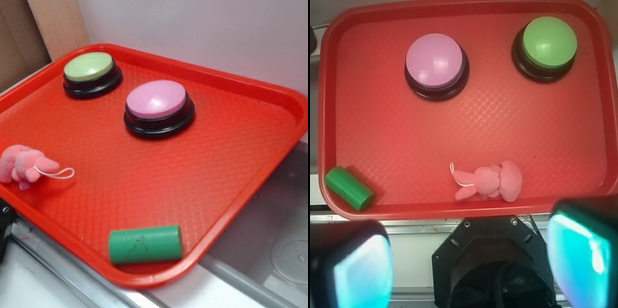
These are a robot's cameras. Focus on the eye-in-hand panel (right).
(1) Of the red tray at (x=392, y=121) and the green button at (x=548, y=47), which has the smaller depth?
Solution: The green button.
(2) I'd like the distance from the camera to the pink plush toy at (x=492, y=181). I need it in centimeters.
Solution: About 24.7 centimeters.
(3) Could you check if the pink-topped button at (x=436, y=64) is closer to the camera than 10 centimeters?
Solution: No.
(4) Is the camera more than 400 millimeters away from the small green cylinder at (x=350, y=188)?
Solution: No.
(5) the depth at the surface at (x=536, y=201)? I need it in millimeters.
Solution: About 268 millimeters.
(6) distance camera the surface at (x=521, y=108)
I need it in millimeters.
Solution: About 286 millimeters.
